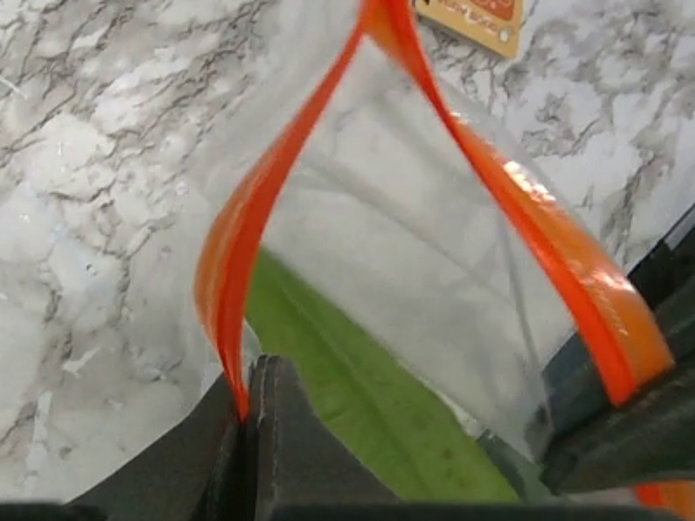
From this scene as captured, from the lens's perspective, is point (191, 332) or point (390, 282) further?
point (390, 282)

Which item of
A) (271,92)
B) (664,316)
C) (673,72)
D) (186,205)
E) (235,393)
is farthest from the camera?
(673,72)

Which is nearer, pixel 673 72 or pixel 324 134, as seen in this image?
pixel 324 134

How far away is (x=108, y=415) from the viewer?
0.338 metres

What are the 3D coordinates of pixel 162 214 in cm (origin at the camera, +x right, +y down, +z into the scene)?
(-9.1, -2.2, 36.3)

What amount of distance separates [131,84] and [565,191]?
289 millimetres

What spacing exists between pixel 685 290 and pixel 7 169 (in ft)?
0.940

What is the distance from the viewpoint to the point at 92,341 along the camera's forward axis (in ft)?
1.111

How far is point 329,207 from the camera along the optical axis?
1.324 ft

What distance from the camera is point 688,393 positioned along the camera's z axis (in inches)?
5.33

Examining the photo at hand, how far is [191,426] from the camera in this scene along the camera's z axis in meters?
0.104

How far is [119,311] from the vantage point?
0.346m

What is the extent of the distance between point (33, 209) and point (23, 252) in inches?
0.80

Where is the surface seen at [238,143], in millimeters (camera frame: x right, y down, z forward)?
(-57, -61, 389)

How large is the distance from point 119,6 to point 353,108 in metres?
0.136

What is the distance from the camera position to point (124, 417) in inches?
13.45

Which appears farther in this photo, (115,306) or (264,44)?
(264,44)

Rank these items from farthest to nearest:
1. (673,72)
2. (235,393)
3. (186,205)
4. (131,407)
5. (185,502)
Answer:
(673,72) → (186,205) → (131,407) → (235,393) → (185,502)

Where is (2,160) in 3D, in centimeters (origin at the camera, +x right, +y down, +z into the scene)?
(-15.5, -4.5, 32.7)

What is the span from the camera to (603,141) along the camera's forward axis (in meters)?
0.529

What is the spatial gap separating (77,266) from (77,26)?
0.377 feet

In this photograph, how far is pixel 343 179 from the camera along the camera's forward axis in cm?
41.3

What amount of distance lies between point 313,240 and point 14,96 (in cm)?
16.0
